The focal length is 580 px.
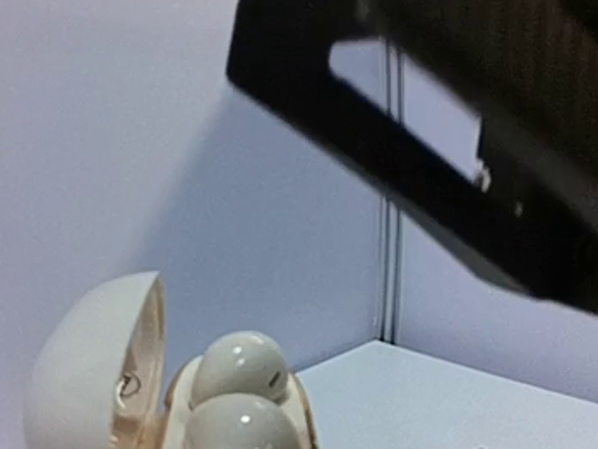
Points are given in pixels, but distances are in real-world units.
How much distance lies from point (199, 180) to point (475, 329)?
1.788 ft

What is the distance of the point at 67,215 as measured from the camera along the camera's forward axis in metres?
0.61

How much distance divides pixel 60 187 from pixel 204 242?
219 millimetres

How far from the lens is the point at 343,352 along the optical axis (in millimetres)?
1019

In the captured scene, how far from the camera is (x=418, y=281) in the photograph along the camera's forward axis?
1.04 meters

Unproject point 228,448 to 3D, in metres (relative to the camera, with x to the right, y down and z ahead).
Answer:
(-0.008, 0.027, 0.067)

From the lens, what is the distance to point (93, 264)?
64.1 centimetres

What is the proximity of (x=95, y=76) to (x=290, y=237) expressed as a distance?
1.279 ft

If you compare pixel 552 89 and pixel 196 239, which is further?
pixel 196 239

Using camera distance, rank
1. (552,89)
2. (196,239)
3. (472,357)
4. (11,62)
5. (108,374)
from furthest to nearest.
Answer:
1. (472,357)
2. (196,239)
3. (11,62)
4. (108,374)
5. (552,89)

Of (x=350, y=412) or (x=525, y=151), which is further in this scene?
(x=350, y=412)

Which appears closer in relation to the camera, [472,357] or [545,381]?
[545,381]

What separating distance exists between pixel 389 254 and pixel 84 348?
1011 mm

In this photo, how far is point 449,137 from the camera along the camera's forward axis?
3.144ft

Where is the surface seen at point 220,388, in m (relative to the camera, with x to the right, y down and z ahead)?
(-0.010, 0.022, 0.076)

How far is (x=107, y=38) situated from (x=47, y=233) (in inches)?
9.14

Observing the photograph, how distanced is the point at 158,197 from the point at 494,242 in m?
0.63

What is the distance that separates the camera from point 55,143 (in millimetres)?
588

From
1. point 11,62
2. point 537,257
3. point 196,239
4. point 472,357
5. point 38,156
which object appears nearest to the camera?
point 537,257

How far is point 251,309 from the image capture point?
83.6cm

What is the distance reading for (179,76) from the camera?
69.3cm

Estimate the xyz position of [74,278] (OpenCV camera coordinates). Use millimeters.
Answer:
(-253, 63, 625)

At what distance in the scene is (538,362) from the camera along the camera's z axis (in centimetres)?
88.4
